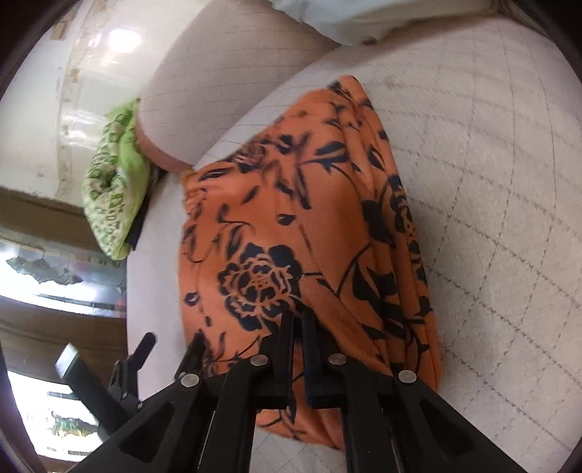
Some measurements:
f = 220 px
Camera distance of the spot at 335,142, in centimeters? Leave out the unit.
12.5
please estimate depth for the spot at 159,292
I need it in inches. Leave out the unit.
15.9
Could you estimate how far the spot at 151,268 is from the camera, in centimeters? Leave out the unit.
47.2
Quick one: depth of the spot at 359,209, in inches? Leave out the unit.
4.6
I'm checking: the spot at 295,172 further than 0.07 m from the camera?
Yes.
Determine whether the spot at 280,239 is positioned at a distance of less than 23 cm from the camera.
Yes.
